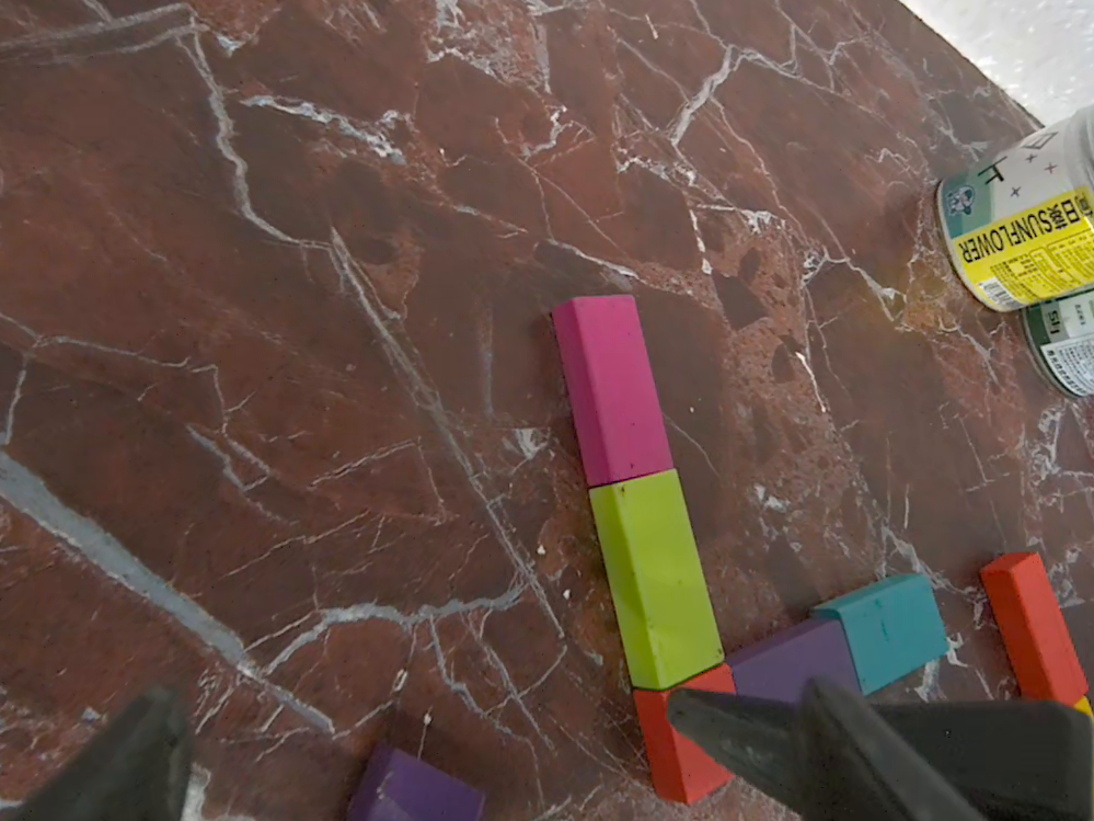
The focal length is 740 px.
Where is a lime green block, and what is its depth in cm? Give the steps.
Location: (644, 527)
Endpoints: (612, 592), (701, 572)
Size in pixels = √((701 - 612)² + (592 - 572)²) = 91 px
Actual size ≈ 3.1 cm
Depth = focal length · actual size / size in pixels = 740 · 3.1 / 91 = 25.2 cm
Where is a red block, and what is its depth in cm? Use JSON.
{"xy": [1016, 582], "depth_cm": 33.5}
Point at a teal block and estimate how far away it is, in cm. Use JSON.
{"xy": [885, 614], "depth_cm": 28.6}
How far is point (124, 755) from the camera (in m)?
0.082
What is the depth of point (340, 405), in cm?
21.9
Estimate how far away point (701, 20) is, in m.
0.367
